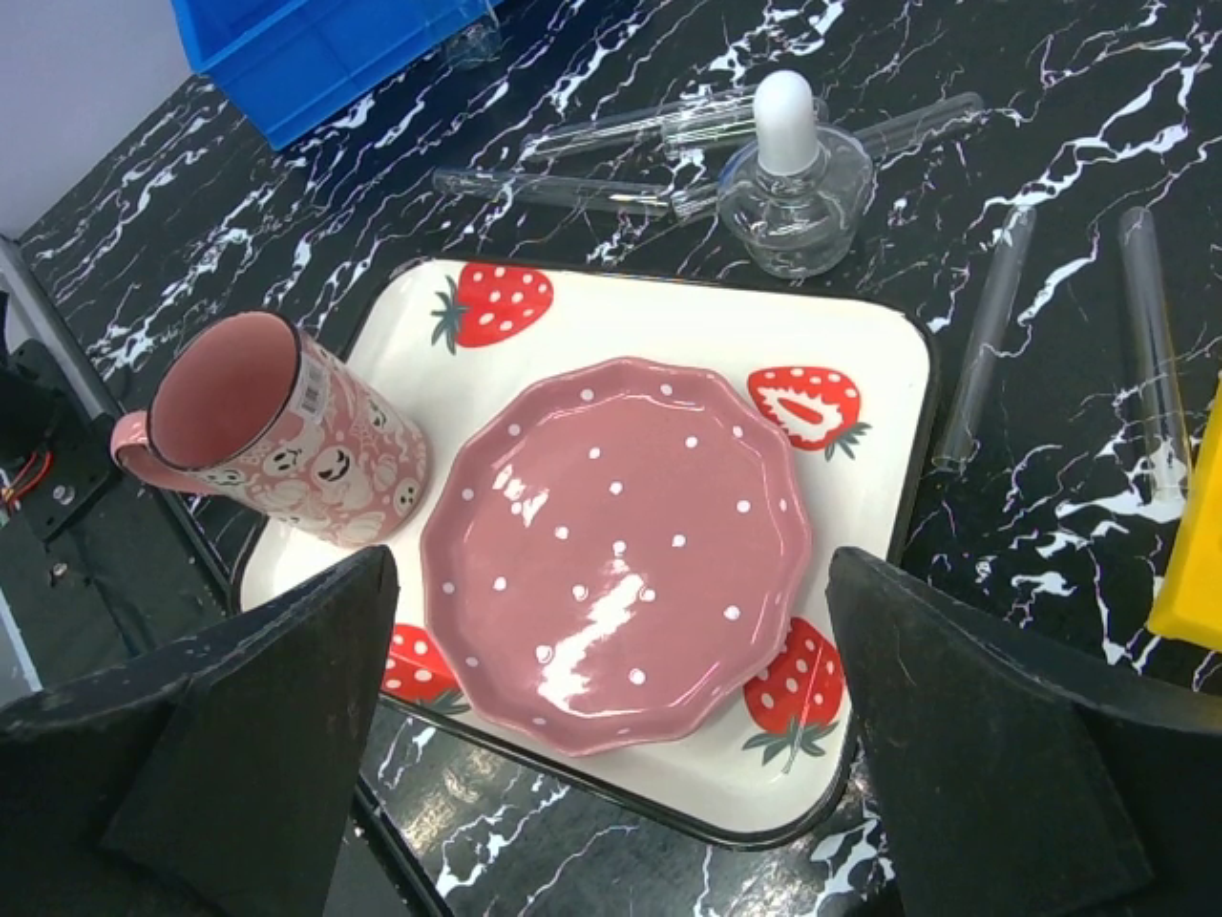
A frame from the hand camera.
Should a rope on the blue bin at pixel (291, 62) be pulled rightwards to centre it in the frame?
Yes.
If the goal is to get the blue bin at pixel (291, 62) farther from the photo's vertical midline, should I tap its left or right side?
Right.
